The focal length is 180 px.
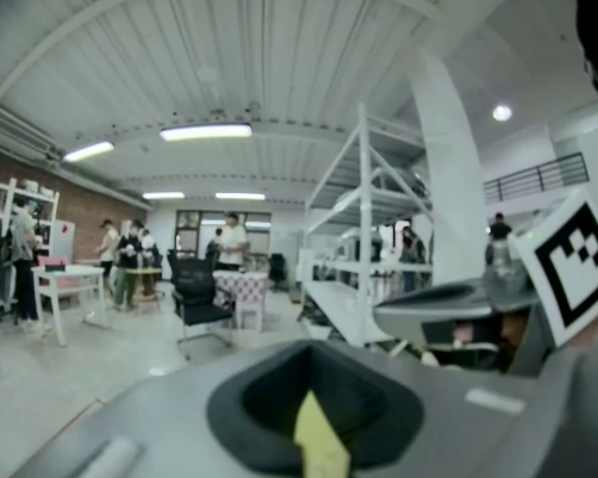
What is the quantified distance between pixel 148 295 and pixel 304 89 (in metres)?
3.724

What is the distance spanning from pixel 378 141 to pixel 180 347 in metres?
2.595

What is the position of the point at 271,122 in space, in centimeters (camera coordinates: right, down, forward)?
(-39.0, -160.9, 224.6)

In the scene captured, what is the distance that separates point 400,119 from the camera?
2085 millimetres

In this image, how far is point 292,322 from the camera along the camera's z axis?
259.9 centimetres

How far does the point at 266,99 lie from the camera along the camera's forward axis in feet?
6.052

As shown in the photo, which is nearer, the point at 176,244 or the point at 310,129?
the point at 310,129

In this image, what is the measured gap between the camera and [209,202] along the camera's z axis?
4.975 metres

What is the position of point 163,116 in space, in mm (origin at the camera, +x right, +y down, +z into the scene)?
(-1849, -1707, 1894)

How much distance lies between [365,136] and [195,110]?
7.445 feet

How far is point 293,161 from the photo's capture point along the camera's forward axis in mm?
3339

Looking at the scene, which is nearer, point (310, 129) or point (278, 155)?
point (310, 129)

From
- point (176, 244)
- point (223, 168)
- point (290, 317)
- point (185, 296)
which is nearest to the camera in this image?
point (185, 296)

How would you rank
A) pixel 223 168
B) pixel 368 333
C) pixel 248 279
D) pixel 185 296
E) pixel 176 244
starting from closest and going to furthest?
pixel 368 333, pixel 185 296, pixel 248 279, pixel 223 168, pixel 176 244

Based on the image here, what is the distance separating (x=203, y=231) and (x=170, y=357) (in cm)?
405.0

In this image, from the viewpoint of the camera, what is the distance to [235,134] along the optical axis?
197.3cm

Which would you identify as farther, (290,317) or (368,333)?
(290,317)

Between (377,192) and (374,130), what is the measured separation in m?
0.420

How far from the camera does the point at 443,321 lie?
0.096 m

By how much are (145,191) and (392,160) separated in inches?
216.53

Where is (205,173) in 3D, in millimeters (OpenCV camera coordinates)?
(-2157, -1535, 3821)

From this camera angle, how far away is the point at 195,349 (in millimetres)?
1553

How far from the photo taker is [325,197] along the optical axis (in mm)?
2293
